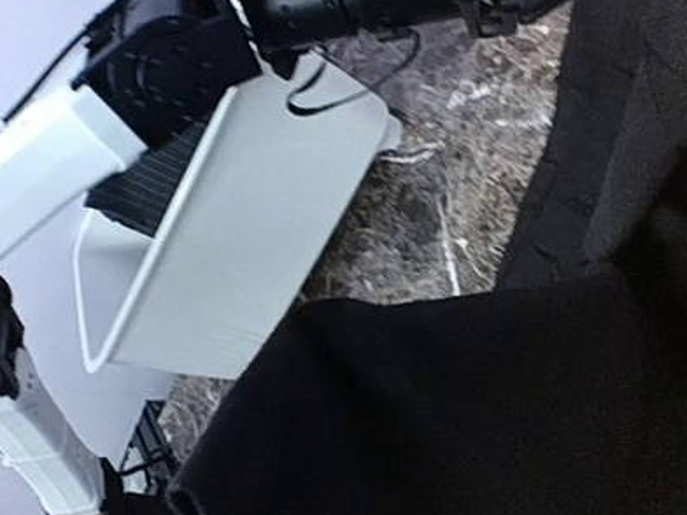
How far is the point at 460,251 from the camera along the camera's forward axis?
1.405ft

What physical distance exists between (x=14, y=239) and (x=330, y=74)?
27.4 centimetres

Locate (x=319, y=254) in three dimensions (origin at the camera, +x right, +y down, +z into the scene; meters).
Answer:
(-0.022, -0.003, 0.564)

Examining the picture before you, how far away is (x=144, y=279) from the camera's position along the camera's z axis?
1.439 ft

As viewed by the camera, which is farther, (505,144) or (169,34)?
(505,144)

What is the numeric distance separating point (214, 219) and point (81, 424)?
18.29 inches

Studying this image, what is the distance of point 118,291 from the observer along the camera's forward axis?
614 mm

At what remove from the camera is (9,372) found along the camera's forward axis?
13.84 inches

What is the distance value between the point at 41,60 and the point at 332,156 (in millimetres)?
372

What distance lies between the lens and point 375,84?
567 millimetres

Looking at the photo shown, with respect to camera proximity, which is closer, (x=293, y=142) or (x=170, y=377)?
(x=293, y=142)

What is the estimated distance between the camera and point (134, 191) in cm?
61.9

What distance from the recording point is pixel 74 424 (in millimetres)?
734

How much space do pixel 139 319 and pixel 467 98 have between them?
0.317 meters

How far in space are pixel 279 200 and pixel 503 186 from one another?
17.6 cm

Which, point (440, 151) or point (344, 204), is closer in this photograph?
point (440, 151)

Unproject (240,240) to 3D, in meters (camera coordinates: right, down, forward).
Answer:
(-0.082, -0.013, 0.473)

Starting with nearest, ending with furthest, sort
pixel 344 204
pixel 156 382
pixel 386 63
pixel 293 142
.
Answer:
pixel 293 142 < pixel 344 204 < pixel 386 63 < pixel 156 382

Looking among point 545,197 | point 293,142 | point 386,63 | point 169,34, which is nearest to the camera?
point 169,34

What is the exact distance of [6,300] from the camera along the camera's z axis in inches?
14.84

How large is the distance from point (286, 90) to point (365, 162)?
10.6 centimetres

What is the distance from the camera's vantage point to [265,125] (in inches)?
17.09

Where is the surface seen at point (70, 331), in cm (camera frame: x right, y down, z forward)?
(-34.1, 9.7, 69.9)
